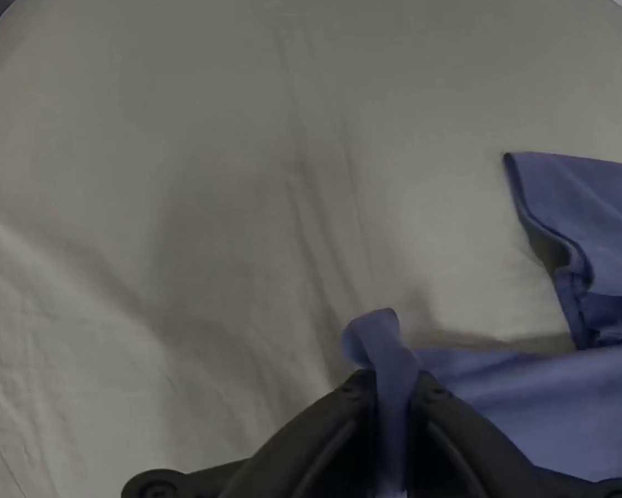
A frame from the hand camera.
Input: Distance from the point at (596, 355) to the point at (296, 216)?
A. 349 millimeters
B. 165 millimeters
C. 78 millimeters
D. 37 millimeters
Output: B
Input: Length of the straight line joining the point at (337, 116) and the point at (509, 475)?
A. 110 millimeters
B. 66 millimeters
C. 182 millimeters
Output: C
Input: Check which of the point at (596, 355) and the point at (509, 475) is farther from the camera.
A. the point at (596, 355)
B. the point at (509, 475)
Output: A
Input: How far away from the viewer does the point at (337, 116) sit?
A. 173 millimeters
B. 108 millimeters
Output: A
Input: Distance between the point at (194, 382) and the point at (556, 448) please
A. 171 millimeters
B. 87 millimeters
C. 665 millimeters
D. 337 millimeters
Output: A
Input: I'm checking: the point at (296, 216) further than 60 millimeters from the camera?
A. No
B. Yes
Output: B
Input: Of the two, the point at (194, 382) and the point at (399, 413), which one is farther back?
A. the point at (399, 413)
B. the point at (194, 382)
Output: B
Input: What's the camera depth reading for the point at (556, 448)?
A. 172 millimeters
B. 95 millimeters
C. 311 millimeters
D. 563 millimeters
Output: B
